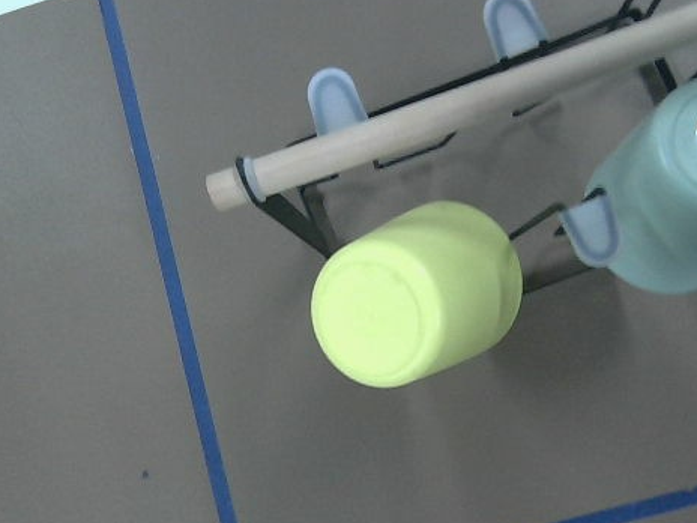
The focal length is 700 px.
**Question:** Could you tell me whether the cup near (x=418, y=295) would fit into a gap 3.5 in wide?
**Answer:** yes

